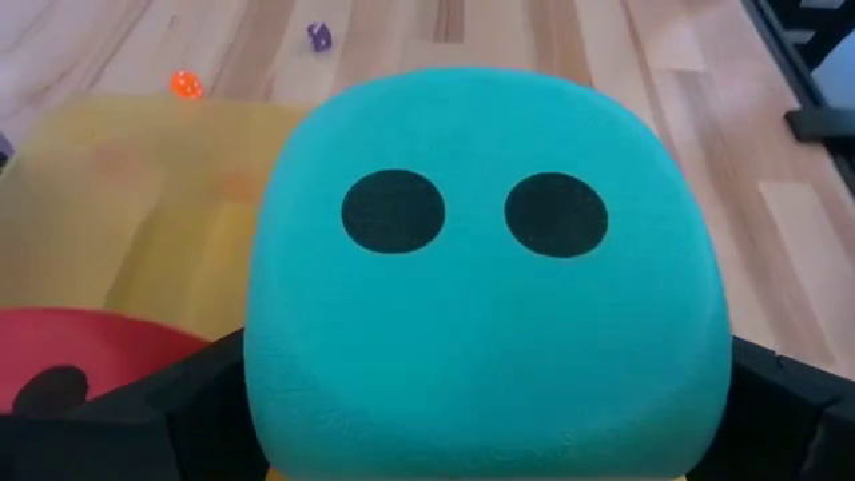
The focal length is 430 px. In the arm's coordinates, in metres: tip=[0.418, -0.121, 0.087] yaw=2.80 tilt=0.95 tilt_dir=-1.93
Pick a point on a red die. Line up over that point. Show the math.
Red die: pixel (80, 368)
Spot straight below the gripper: (469, 319)
Gap right in the picture ≈ -0.104 m
Gap up in the picture ≈ -0.008 m
Picture right, in the arm's axes = (cos(yaw), sin(yaw)) = (cos(2.80), sin(2.80)) = (-0.942, 0.335)
Picture up, in the arm's axes = (-sin(yaw), cos(yaw)) = (-0.335, -0.942)
Move = gap right × picture right + gap up × picture up = -0.104 × (-0.942, 0.335) + (-0.008) × (-0.335, -0.942) = (0.101, -0.027) m
New position = tip + move = (0.418, -0.121) + (0.101, -0.027) = (0.519, -0.148) m
Distance to move = √(0.101² + (-0.027)²) = 0.105 m
Lined up to begin with (within 0.02 m)? 0.105 ≥ 0.02, so no
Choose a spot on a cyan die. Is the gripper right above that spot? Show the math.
Cyan die: pixel (488, 279)
Spot straight below the gripper: (469, 319)
Gap right in the picture ≈ 0.000 m
Gap up in the picture ≈ -0.011 m (as if seen from straight overhead; perspective puts the point's pixel above the landing spot)
Picture right, in the arm's axes = (cos(yaw), sin(yaw)) = (cos(2.80), sin(2.80)) = (-0.942, 0.335)
Picture up, in the arm's axes = (-sin(yaw), cos(yaw)) = (-0.335, -0.942)
Move = gap right × picture right + gap up × picture up = 0.000 × (-0.942, 0.335) + (-0.011) × (-0.335, -0.942) = (0.004, 0.010) m
New position = tip + move = (0.418, -0.121) + (0.004, 0.010) = (0.422, -0.111) m
Distance to move = √(0.004² + 0.010²) = 0.011 m
Lined up (within 0.02 m)? 0.011 < 0.02, so yes
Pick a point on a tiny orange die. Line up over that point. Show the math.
Tiny orange die: pixel (187, 87)
Spot straight below the gripper: (469, 319)
Gap right in the picture ≈ -0.164 m
Gap up in the picture ≈ 0.192 m
Picture right, in the arm's axes = (cos(yaw), sin(yaw)) = (cos(2.80), sin(2.80)) = (-0.942, 0.335)
Picture up, in the arm's axes = (-sin(yaw), cos(yaw)) = (-0.335, -0.942)
Move = gap right × picture right + gap up × picture up = -0.164 × (-0.942, 0.335) + 0.192 × (-0.335, -0.942) = (0.090, -0.236) m
New position = tip + move = (0.418, -0.121) + (0.090, -0.236) = (0.508, -0.357) m
Distance to move = √(0.090² + (-0.236)²) = 0.253 m
Lined up to begin with (within 0.02 m)? 0.253 ≥ 0.02, so no
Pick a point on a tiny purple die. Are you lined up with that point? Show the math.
Tiny purple die: pixel (318, 38)
Spot straight below the gripper: (469, 319)
Gap right in the picture ≈ -0.086 m
Gap up in the picture ≈ 0.245 m
Picture right, in the arm's axes = (cos(yaw), sin(yaw)) = (cos(2.80), sin(2.80)) = (-0.942, 0.335)
Picture up, in the arm's axes = (-sin(yaw), cos(yaw)) = (-0.335, -0.942)
Move = gap right × picture right + gap up × picture up = -0.086 × (-0.942, 0.335) + 0.245 × (-0.335, -0.942) = (-0.001, -0.260) m
New position = tip + move = (0.418, -0.121) + (-0.001, -0.260) = (0.417, -0.381) m
Distance to move = √((-0.001)² + (-0.260)²) = 0.260 m
Lined up (within 0.02 m)? 0.260 ≥ 0.02, so no
